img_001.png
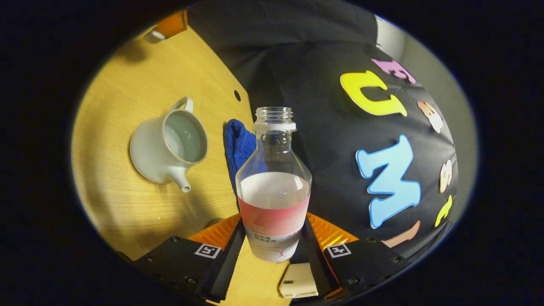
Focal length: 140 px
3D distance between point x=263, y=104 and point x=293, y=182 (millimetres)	620
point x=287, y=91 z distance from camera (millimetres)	589
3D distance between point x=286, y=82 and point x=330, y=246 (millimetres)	734
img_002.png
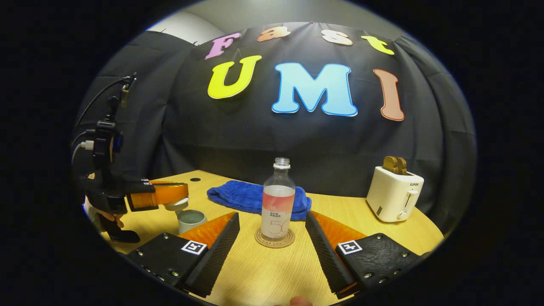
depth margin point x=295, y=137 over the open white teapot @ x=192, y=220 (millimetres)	338
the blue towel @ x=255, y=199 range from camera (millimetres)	403
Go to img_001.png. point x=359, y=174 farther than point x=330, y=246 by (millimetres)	365
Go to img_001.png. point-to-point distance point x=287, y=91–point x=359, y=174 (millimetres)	527
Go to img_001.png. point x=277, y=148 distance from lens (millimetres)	94
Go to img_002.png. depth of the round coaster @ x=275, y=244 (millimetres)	230
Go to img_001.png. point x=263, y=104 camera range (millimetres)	619
